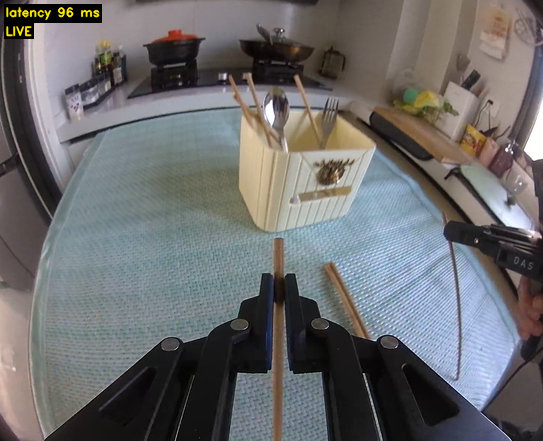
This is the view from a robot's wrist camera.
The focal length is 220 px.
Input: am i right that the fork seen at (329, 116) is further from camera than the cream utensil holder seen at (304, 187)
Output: Yes.
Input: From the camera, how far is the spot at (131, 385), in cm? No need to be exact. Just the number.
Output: 4
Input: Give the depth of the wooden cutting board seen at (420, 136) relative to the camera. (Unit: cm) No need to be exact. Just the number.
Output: 50
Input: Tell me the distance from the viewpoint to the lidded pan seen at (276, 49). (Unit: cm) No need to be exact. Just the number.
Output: 65
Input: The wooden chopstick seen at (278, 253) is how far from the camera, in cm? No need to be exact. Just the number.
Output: 13
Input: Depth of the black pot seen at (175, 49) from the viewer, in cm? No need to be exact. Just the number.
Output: 57
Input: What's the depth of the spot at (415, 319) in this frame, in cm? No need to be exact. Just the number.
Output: 23
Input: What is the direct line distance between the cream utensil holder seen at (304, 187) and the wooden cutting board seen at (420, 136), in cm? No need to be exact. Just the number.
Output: 49
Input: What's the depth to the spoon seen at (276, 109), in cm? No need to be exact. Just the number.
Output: 29
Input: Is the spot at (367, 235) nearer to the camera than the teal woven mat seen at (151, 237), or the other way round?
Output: teal woven mat seen at (151, 237)
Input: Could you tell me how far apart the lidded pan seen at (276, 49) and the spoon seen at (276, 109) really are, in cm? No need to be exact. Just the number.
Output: 60
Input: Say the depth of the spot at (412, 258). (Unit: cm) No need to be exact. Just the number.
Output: 30
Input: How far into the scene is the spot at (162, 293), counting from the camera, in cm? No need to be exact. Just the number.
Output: 23
